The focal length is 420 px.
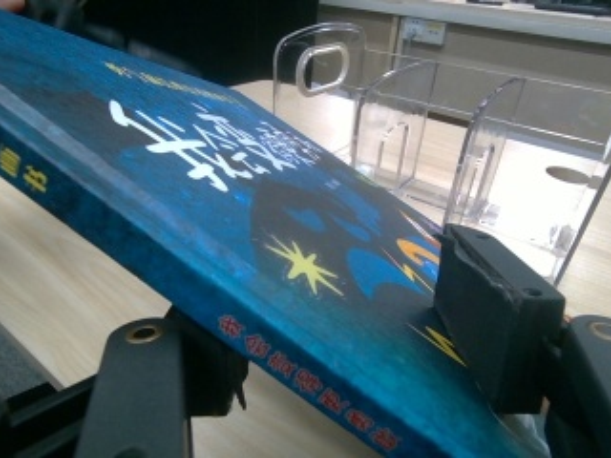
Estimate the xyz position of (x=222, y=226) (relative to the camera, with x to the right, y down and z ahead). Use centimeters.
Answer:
(-1.5, -0.1, 7.6)

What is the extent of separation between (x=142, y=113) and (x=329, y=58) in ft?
0.98

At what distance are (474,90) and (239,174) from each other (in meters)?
0.34

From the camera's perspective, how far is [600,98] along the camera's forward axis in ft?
1.05

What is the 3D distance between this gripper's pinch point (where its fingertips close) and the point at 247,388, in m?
0.14

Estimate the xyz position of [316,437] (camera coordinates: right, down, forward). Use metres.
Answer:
(0.005, 0.103, 0.204)

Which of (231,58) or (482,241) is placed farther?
(231,58)

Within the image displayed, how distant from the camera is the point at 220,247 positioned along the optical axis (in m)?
0.07

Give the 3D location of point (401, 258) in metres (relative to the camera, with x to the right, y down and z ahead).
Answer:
(0.034, 0.010, 0.145)

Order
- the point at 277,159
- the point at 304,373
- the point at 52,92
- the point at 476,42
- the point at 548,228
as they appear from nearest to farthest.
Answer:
the point at 304,373, the point at 52,92, the point at 277,159, the point at 548,228, the point at 476,42

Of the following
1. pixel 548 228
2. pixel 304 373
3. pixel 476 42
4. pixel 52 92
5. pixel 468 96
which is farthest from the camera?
pixel 476 42

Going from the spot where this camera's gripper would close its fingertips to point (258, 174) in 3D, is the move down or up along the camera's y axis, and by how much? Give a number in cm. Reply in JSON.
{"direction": "up", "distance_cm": 2.3}

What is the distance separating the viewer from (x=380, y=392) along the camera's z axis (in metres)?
0.06

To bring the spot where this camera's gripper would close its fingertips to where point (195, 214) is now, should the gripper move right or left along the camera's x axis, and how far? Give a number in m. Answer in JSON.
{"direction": "left", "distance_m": 0.030}

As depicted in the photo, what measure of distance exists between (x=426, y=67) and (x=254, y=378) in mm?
299

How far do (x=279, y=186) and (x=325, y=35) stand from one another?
0.28m

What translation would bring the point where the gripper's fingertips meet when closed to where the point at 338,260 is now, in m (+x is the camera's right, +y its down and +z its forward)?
(-0.003, 0.001, -0.017)

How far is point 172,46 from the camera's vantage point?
1427 mm

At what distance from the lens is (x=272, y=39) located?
1.50 m

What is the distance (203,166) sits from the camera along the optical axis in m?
0.10

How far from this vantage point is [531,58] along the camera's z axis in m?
1.41

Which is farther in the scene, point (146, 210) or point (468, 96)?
point (468, 96)

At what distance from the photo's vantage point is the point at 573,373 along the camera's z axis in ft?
0.20

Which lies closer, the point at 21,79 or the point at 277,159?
the point at 21,79

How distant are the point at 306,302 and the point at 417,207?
35.6 cm

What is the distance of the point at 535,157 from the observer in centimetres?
31.2

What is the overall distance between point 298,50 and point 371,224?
0.22 m
